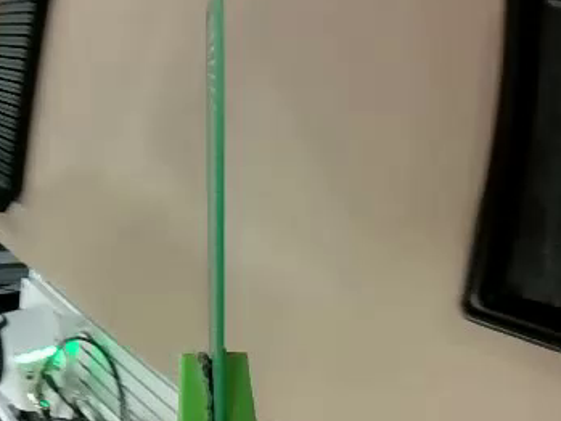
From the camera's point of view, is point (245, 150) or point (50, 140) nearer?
point (245, 150)

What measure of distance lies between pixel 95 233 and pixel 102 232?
0.049 feet

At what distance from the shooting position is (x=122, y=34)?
56.5 centimetres

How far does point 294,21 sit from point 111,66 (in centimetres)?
25.1

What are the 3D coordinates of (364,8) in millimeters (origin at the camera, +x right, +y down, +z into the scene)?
(58, -133, 368)

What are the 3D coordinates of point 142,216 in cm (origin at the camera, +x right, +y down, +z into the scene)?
(-13.1, 0.5, 54.0)

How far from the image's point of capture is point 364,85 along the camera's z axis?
0.371 meters

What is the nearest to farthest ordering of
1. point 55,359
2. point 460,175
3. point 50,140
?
point 460,175, point 50,140, point 55,359

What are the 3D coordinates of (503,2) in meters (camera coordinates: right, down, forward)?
(0.120, -0.108, 0.278)

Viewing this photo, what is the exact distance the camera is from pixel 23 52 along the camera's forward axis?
69.0cm

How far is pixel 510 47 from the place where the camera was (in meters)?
0.277

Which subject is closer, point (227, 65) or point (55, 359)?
point (227, 65)

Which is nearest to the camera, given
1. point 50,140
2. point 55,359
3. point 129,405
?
point 50,140

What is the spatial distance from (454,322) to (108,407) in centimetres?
69.6

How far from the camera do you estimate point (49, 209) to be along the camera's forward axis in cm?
67.6

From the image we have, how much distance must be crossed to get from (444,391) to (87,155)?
454 millimetres

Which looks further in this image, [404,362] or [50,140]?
[50,140]

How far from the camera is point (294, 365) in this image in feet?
1.343

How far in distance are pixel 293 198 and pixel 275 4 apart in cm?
14.9

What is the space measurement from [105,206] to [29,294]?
540 millimetres

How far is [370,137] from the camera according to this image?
1.208 feet

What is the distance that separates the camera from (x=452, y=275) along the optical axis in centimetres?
33.0

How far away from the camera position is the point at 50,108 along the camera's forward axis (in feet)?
2.210
